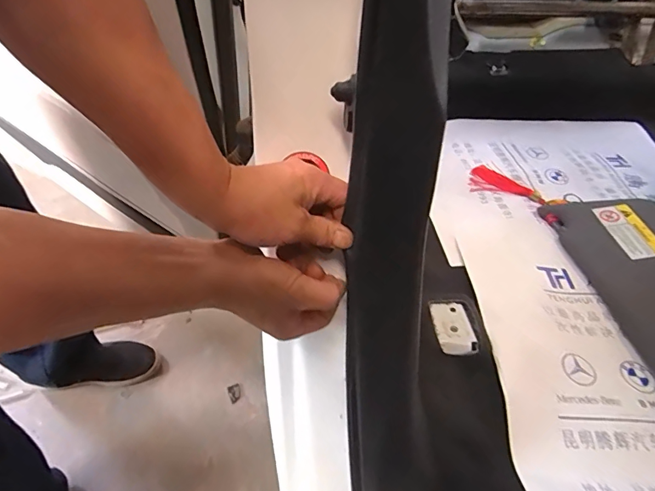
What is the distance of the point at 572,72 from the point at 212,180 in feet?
3.508

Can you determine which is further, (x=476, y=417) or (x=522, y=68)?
(x=522, y=68)

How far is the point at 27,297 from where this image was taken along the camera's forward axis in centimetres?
27.5

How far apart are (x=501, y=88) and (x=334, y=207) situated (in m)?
0.811

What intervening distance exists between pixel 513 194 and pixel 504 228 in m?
0.098

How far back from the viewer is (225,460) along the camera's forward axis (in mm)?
901

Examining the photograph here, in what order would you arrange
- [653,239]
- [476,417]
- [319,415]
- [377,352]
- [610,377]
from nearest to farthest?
[377,352] → [319,415] → [476,417] → [610,377] → [653,239]

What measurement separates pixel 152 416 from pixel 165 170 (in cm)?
82.8

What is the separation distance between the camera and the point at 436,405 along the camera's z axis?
51.0 centimetres

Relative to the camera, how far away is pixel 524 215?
2.635 ft

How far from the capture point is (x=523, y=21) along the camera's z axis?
1078 mm

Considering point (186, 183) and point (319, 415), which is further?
point (319, 415)

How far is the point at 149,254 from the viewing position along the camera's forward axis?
1.058 ft

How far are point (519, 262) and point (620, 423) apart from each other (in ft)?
0.887

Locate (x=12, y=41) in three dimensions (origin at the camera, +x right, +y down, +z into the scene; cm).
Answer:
(-19.1, -12.4, 26.7)

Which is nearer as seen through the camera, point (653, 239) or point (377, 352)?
point (377, 352)

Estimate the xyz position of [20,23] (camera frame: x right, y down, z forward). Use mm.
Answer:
(-179, -130, 257)

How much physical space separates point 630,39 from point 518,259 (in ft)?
2.378

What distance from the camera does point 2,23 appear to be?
260 millimetres

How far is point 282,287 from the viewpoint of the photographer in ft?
1.146

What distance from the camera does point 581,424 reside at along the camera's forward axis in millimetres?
527

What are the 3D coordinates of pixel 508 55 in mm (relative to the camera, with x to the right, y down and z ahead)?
(425, -448, 1034)

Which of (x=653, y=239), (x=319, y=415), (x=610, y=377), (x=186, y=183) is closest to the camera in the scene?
(x=186, y=183)
